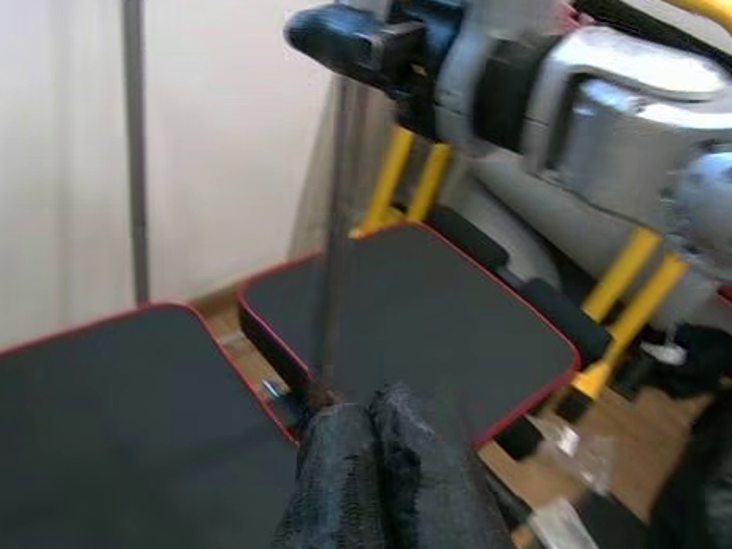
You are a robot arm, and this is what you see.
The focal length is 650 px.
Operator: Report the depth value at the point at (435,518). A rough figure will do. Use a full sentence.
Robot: In camera coordinates, the point at (435,518) has a depth of 7 centimetres.
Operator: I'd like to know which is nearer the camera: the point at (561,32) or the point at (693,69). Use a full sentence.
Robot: From the camera's viewpoint, the closer of the point at (561,32) and the point at (693,69) is the point at (693,69).
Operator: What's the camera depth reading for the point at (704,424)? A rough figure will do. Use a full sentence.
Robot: Relative to the camera, the point at (704,424) sits at a depth of 123 centimetres.
